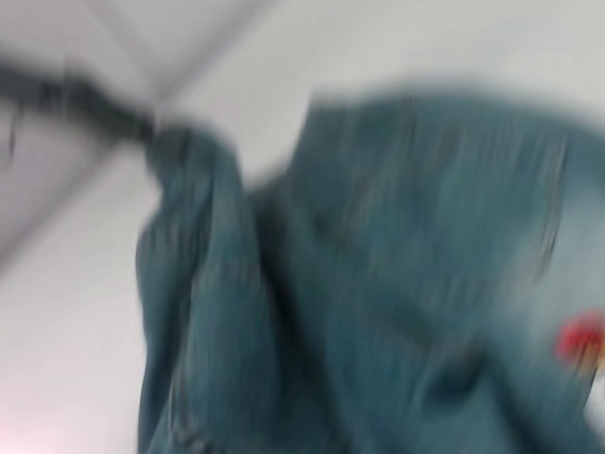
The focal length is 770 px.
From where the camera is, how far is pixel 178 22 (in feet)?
2.991

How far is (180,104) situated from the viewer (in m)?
0.939

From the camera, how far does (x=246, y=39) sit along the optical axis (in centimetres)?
96.0

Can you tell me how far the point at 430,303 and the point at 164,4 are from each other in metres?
0.596

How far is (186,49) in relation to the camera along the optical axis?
0.926m

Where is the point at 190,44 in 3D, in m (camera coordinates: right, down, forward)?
(-0.131, -0.214, 0.927)

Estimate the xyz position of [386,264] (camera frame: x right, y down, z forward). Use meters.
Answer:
(0.051, 0.023, 0.473)

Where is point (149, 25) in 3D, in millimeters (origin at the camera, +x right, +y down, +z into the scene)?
(-172, -227, 895)

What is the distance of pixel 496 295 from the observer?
40.8 centimetres

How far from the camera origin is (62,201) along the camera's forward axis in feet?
2.977

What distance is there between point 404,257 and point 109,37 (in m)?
0.541

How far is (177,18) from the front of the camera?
91.0 cm

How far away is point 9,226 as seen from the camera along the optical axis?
885 mm

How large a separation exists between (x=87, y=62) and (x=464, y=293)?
23.46 inches

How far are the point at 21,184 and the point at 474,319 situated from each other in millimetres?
627

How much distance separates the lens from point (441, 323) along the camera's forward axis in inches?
16.32
